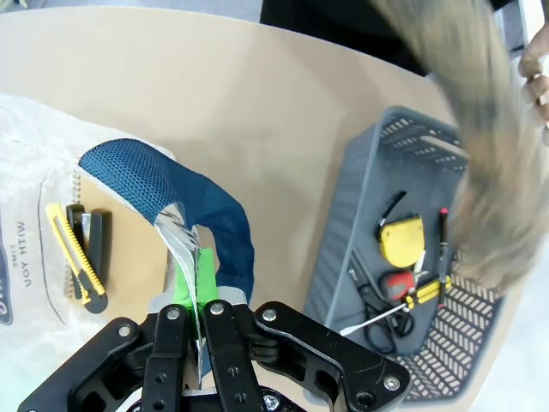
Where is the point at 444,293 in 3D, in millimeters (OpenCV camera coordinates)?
(221, 105, 355)

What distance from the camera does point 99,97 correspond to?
0.980 ft

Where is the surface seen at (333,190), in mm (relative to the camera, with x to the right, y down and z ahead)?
(63, -23, 334)

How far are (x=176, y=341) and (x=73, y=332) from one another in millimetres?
289

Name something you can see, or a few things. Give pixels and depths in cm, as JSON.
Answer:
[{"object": "yellow tape measure", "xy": [401, 240], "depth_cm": 33.9}, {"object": "screwdriver", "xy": [420, 291], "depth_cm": 34.9}]

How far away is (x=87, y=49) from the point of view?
29.3 cm

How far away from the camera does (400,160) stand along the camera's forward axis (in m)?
0.349

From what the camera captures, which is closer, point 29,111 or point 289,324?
point 289,324

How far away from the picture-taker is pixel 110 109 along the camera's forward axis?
0.986 ft

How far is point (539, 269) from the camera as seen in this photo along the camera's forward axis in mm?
366

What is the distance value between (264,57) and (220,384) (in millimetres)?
326

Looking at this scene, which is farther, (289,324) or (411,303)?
(411,303)

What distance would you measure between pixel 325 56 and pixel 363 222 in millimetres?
197

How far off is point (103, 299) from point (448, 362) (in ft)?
1.295

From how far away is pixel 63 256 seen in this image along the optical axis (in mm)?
275

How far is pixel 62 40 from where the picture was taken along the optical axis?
28.8 centimetres

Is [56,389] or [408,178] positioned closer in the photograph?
[56,389]

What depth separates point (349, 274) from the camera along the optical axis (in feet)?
1.123
